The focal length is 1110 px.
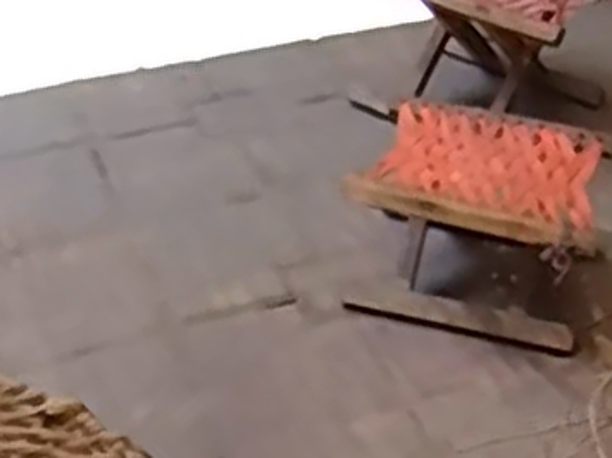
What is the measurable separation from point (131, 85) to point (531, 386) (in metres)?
0.84

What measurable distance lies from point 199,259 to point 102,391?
9.51 inches

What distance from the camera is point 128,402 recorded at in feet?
4.04

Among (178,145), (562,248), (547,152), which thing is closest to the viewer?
(562,248)

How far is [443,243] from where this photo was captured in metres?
1.45

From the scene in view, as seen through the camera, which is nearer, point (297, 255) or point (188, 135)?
point (297, 255)

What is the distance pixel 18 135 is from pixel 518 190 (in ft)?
2.50

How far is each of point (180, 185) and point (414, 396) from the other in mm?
480

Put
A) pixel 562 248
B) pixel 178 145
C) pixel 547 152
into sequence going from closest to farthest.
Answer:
pixel 562 248
pixel 547 152
pixel 178 145

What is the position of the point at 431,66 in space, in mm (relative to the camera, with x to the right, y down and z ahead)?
(196, -254, 1729)

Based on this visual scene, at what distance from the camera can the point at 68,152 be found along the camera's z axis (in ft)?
5.35

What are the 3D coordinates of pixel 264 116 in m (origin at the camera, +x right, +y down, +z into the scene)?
(-0.063, -0.174, 1.731)

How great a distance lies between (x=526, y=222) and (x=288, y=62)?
0.73m

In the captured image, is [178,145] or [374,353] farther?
[178,145]

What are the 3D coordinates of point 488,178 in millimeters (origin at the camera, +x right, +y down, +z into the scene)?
(215, -60, 1301)

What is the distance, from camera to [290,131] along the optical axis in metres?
1.70

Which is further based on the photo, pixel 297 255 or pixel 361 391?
pixel 297 255

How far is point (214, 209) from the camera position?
59.36 inches

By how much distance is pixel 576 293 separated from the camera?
1408 millimetres

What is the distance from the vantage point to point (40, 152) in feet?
5.36

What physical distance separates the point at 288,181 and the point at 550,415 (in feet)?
1.77

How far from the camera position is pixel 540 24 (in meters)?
1.47

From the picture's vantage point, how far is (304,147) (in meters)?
1.65
